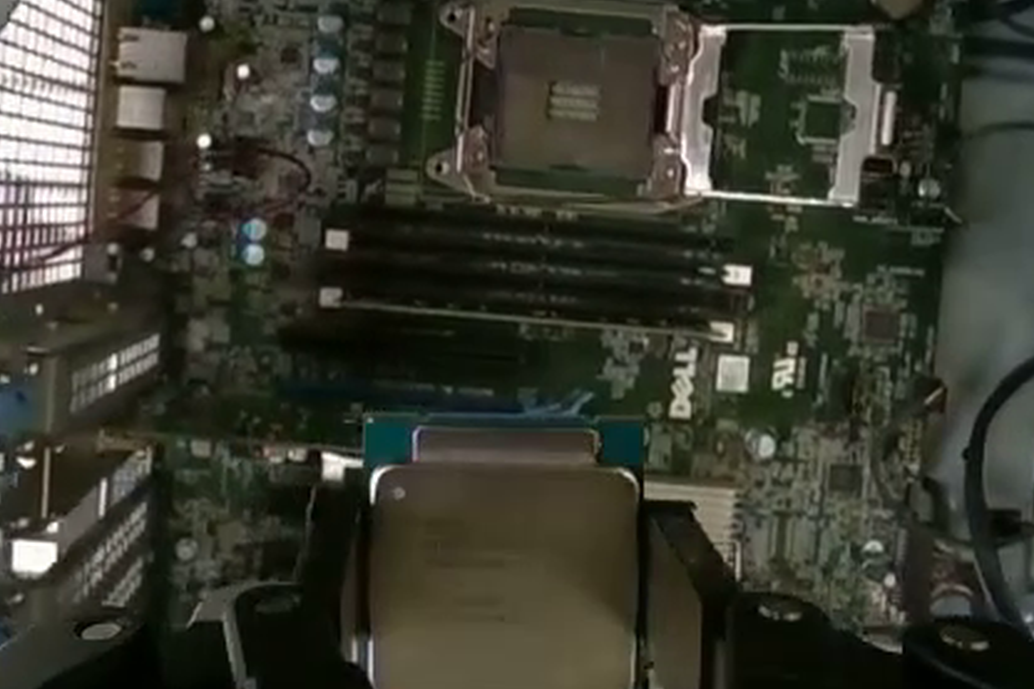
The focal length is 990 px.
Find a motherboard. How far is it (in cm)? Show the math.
Position in the image: (538, 130)
Edges: (163, 228), (943, 239)
Span in the image = sqrt((943 - 163)^2 + (239 - 228)^2) = 780 px
Physical span ≈ 29.0 cm
Distance from the camera = focal length * physical span / span in the image = 990 * 29.0 / 780 = 36.8 cm
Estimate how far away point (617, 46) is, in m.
0.359
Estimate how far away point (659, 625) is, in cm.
14.5
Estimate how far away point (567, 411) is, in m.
0.354
